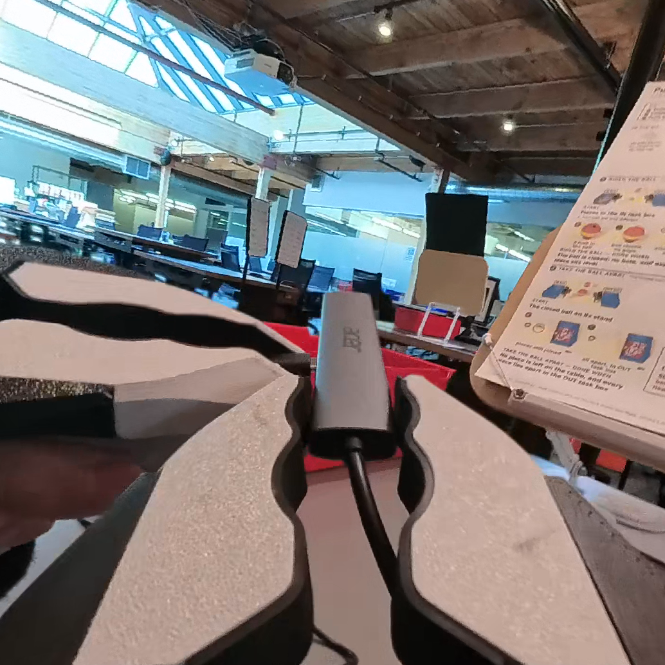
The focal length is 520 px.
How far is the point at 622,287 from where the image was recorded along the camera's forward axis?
496 mm

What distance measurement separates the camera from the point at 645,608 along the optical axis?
0.064 meters

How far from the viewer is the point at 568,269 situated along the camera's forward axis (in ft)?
1.774

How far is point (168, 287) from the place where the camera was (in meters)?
0.175

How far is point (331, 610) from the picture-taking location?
0.842 ft

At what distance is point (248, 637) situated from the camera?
0.062m

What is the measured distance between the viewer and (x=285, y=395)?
0.116 meters

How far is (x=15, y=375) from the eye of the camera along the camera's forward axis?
121 mm

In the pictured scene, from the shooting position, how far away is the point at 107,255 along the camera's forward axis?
506.2cm

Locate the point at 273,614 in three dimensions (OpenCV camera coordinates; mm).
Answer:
(-8, 38, 64)
